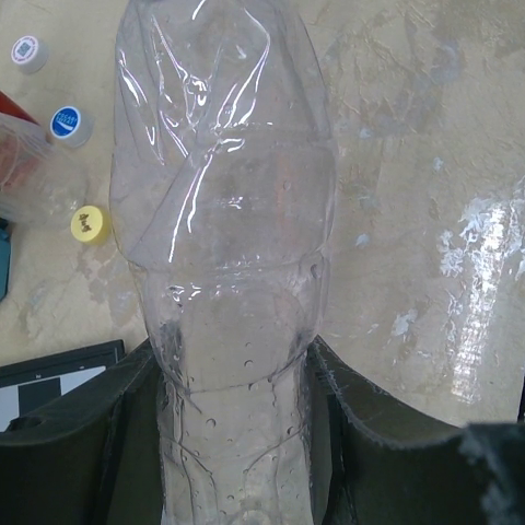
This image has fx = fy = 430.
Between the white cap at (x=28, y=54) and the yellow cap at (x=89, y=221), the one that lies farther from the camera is the white cap.
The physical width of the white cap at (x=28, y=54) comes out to 3 centimetres.
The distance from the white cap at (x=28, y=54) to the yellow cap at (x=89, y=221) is 18 centimetres.
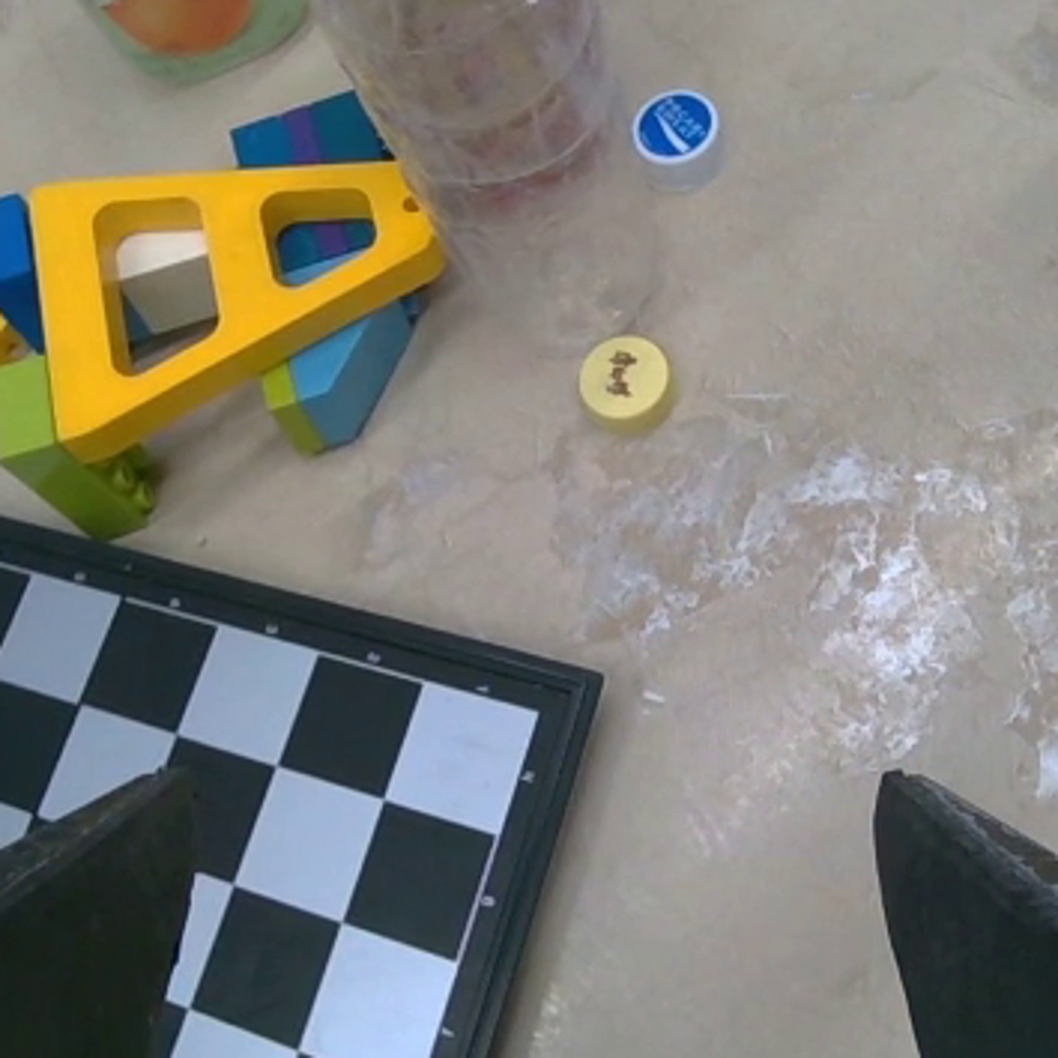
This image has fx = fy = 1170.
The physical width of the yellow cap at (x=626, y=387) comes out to 3 centimetres.
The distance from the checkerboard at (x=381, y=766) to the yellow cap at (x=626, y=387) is 14 centimetres.
